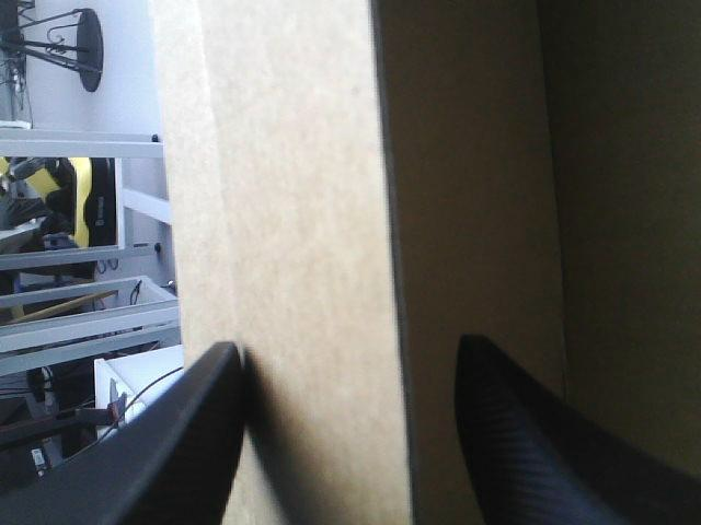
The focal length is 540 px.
Operator: How far is the point at (592, 438) from where the picture was taken in millimeters? Just the number.
Robot: 78
Operator: The point at (314, 412) is how far from the point at (610, 458) in millimeters? Just the number.
Robot: 50
Operator: Please report the distance between the lens and the point at (323, 451). (Unit: millimeters) Just the number.
Robot: 100
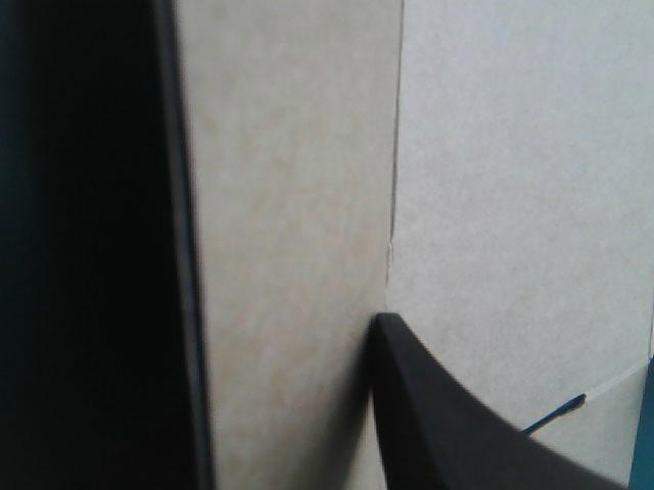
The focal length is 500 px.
Operator: How far is the point at (377, 382) from where the picture was taken in millimeters? Just the number.
Robot: 107
Operator: The point at (611, 326) is how far from the point at (425, 232) in millimeters? Just the number.
Robot: 181
Operator: Please report the distance between the lens and the point at (458, 369). (Unit: millimeters) Just the number.
Robot: 241
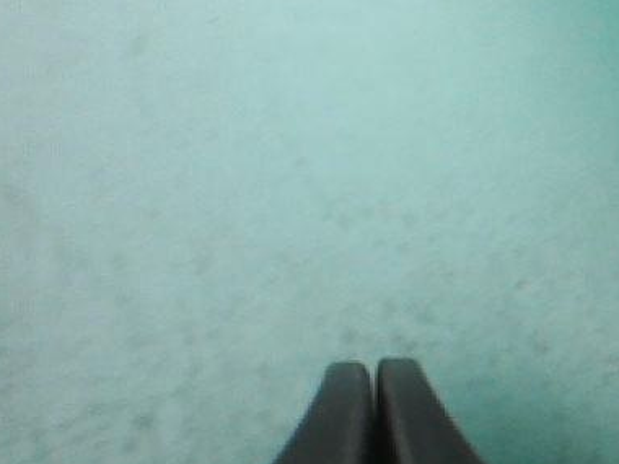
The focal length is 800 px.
Operator: How far is the point at (75, 440) from where the picture was taken in millimeters? Just the number.
Robot: 245
Operator: The point at (129, 77) is how far from the point at (364, 385) in millimeters? Just the number.
Robot: 231
Operator: Please report the distance between the lens and the point at (129, 77). (Unit: millimeters) Just the number.
Robot: 310
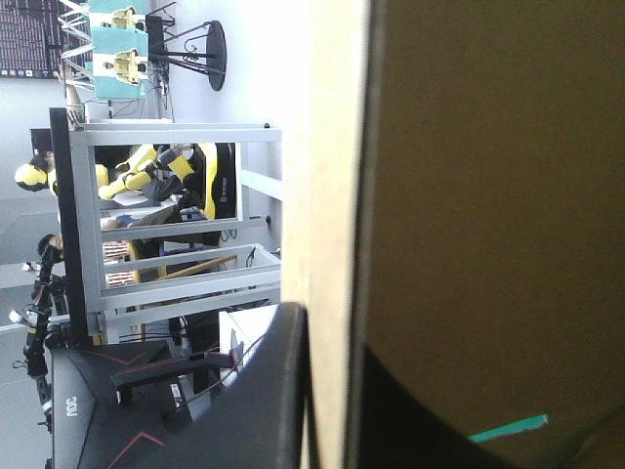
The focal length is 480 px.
Operator: How far is the point at (281, 444) from where the picture was taken in millimeters? Just the number.
Robot: 63
Operator: The point at (122, 424) is how far from the point at (262, 365) in millimeters? Just the number.
Robot: 1632
Operator: Please report the distance between the lens and the point at (269, 451). (Unit: millimeters) Just the number.
Robot: 61
